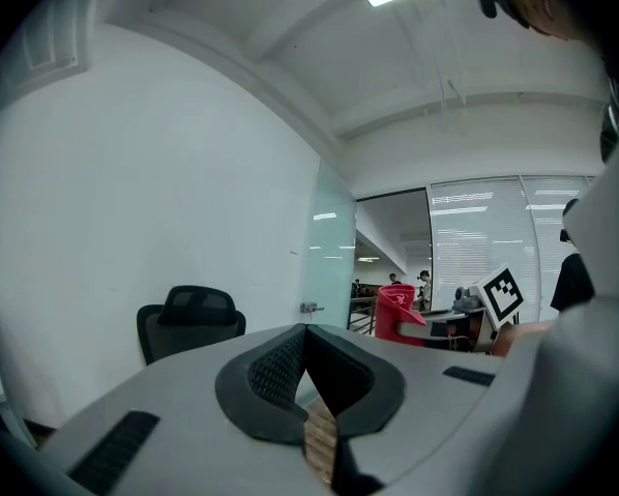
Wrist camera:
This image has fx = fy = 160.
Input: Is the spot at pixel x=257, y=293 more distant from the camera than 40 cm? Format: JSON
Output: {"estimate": true}
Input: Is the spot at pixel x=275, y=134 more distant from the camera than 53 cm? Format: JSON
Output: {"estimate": true}
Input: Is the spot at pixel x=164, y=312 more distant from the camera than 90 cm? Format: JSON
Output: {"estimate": false}
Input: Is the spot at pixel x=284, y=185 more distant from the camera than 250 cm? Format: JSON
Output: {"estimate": false}
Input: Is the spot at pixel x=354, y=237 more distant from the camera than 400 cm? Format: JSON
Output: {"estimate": false}
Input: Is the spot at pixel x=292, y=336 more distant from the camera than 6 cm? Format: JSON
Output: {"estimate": true}
